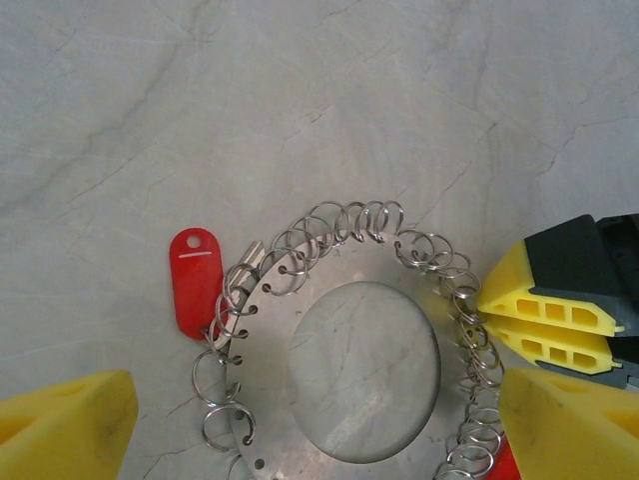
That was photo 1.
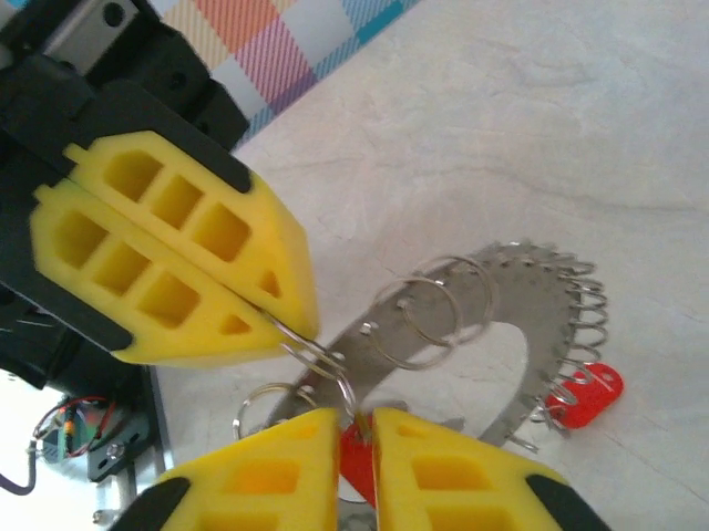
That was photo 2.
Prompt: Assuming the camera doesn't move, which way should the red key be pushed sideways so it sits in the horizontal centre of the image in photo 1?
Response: right

